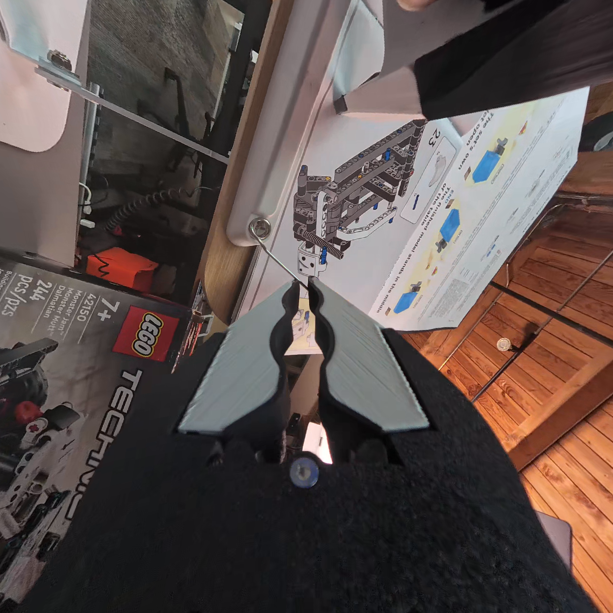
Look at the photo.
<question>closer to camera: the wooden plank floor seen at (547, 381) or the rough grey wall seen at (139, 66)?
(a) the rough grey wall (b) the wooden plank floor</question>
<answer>(a) the rough grey wall</answer>
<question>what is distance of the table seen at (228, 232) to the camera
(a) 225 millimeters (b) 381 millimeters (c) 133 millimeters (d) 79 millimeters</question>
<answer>(c) 133 millimeters</answer>
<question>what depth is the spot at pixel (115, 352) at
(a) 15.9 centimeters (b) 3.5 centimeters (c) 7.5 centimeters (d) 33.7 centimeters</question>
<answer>(a) 15.9 centimeters</answer>
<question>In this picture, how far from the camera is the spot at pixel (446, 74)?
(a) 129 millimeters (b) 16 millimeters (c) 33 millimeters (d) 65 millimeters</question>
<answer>(d) 65 millimeters</answer>
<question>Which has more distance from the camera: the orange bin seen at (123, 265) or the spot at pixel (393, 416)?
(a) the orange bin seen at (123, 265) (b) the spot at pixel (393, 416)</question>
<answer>(a) the orange bin seen at (123, 265)</answer>
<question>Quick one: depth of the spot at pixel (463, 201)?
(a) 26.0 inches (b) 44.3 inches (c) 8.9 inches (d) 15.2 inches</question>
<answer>(c) 8.9 inches</answer>
